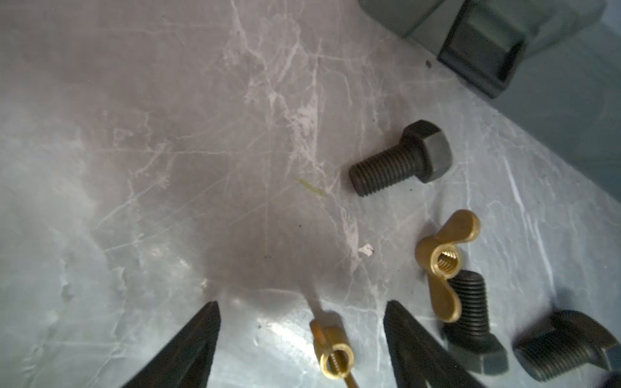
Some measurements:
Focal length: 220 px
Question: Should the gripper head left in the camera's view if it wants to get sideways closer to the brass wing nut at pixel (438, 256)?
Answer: no

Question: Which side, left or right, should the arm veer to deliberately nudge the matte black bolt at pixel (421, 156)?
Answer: right

